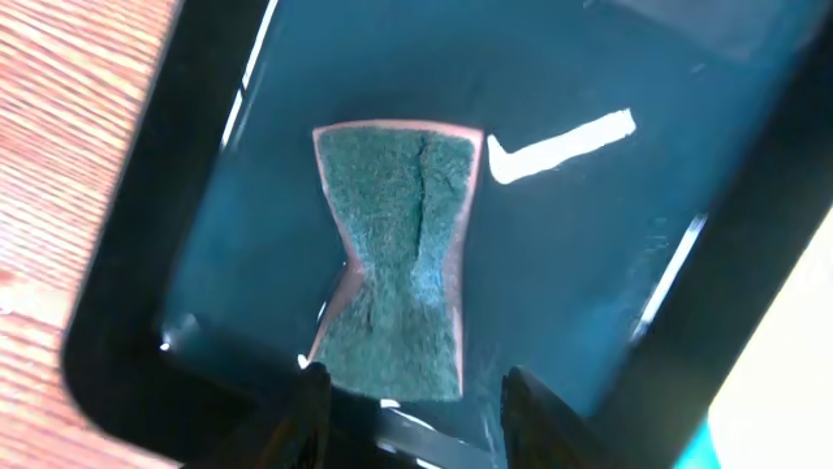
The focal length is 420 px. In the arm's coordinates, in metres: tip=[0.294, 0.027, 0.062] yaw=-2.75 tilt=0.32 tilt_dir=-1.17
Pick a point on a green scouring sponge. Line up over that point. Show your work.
Green scouring sponge: pixel (391, 248)
Spot straight below the gripper: (416, 320)
Gap right in the picture ≈ -0.007 m
Gap up in the picture ≈ 0.025 m
Picture right, in the arm's axes = (cos(yaw), sin(yaw)) = (cos(-2.75), sin(-2.75)) = (-0.924, -0.382)
Picture up, in the arm's axes = (-sin(yaw), cos(yaw)) = (0.382, -0.924)
Move = gap right * picture right + gap up * picture up = -0.007 * (-0.924, -0.382) + 0.025 * (0.382, -0.924) = (0.016, -0.020) m
New position = tip + move = (0.294, 0.027) + (0.016, -0.020) = (0.310, 0.007) m
Length of the move = sqrt(0.016^2 + (-0.020)^2) = 0.026 m
Lined up to begin with (within 0.02 m)? 0.026 >= 0.02, so no
